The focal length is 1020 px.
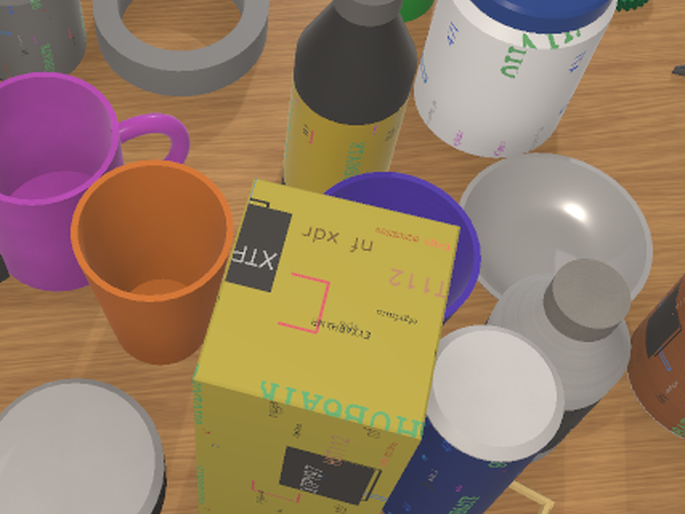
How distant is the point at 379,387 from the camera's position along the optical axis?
306 mm

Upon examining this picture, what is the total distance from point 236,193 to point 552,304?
21.6 cm

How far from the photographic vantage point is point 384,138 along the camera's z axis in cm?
49.7

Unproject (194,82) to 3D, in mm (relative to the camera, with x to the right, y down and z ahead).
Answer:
(-85, -101, 585)

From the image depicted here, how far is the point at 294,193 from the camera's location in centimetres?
33.4

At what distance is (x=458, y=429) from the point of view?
376mm

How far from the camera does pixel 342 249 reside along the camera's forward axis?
12.83 inches

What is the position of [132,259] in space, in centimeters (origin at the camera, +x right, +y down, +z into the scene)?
(-10.6, 0.1, 50.9)

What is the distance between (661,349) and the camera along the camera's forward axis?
1.639 feet

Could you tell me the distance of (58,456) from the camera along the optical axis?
453 millimetres

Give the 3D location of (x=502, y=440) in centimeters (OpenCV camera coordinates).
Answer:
(5.6, 6.5, 37.6)

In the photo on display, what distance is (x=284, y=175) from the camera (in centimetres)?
55.3

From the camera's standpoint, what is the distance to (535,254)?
0.57 m
